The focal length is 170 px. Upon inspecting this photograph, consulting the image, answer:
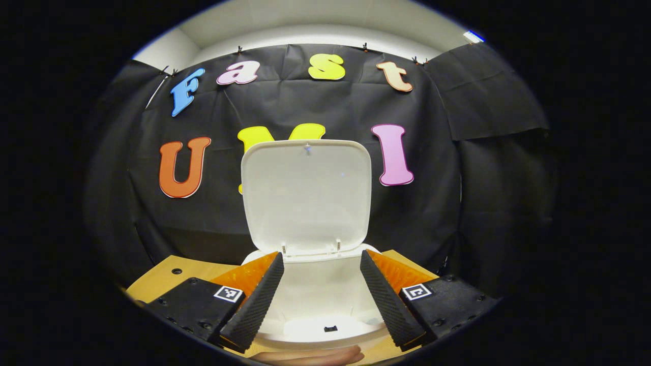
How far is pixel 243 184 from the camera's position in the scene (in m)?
0.198

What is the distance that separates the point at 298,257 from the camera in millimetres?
219

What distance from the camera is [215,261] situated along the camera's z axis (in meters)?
0.463

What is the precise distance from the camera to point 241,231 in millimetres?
483

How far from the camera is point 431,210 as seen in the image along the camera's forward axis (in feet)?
1.918

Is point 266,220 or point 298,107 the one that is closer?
point 266,220

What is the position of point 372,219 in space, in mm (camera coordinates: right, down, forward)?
(203, 153, 650)

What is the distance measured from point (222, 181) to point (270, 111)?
35.4 cm

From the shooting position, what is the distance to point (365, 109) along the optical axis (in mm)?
644

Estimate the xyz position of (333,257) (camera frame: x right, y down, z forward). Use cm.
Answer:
(1.5, 11.9, 22.2)

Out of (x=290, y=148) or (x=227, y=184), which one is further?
(x=227, y=184)

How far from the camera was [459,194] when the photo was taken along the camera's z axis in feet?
1.853

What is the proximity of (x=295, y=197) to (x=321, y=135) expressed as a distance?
451mm

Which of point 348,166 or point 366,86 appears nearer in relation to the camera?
point 348,166

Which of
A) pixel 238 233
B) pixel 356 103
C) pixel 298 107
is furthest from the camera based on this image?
pixel 356 103

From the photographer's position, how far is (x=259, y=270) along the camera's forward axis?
0.105 meters

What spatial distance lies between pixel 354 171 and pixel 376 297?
0.172 metres

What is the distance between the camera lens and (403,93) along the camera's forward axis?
1.920 feet

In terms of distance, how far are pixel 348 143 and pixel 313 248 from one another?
0.586ft

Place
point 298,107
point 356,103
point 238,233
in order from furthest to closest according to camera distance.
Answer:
point 356,103
point 298,107
point 238,233

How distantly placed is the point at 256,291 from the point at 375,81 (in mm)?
920

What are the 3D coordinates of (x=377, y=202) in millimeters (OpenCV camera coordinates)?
(220, 69, 643)

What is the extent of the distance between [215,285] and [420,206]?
2.360ft
